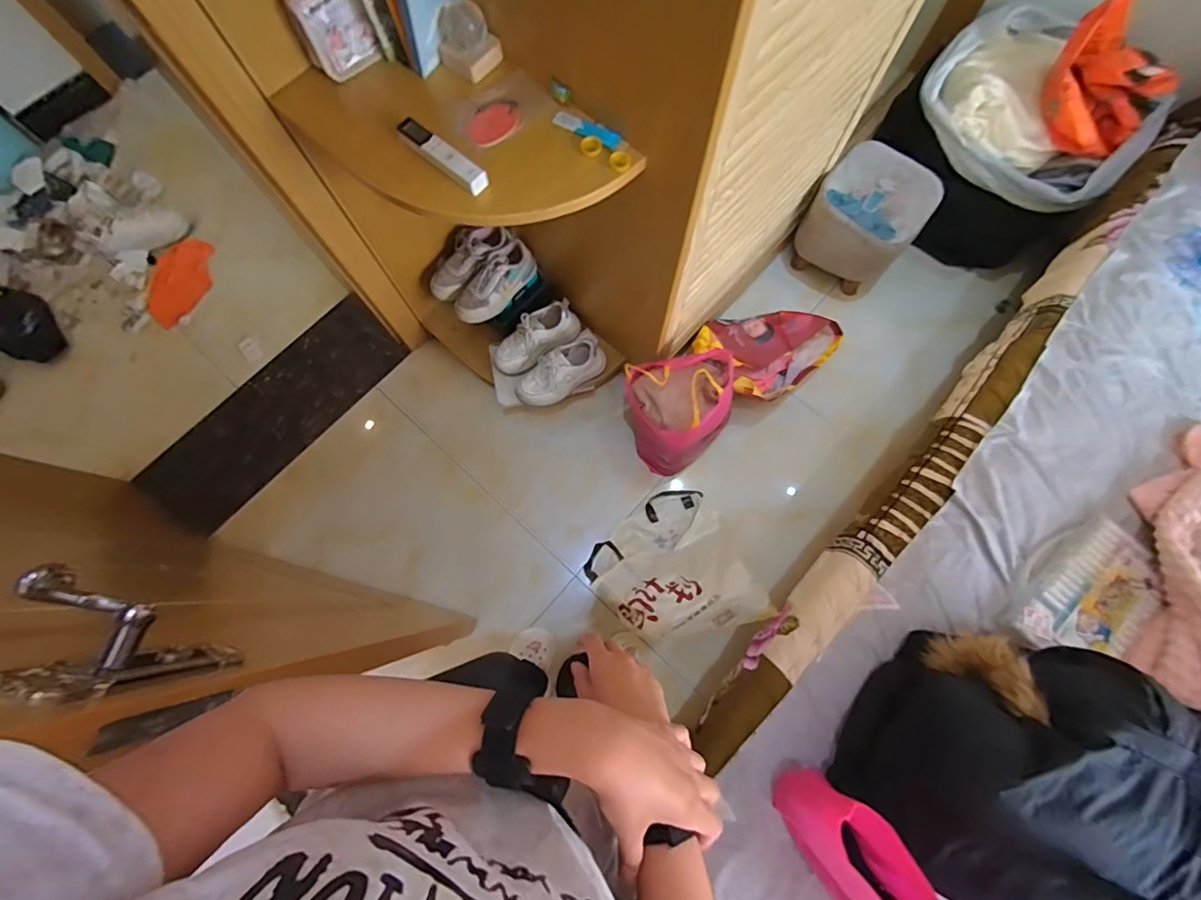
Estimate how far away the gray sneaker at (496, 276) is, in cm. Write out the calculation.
Opposite edges: (460, 319), (530, 250)
True span across the line of sight ≈ 24.0 cm
Span in pixels = √((530 - 460)² + (319 - 250)²) = 98 px
Focal length ≈ 500 px
Distance from the camera = focal length × true span / span in pixels = 500 × 24.0 / 98 = 122.4 cm
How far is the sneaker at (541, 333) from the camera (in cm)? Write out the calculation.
Opposite edges: (492, 365), (571, 311)
True span across the line of sight ≈ 24.4 cm
Span in pixels = √((571 - 492)² + (365 - 311)²) = 96 px
Distance from the camera = focal length × true span / span in pixels = 500 × 24.4 / 96 = 127.1 cm
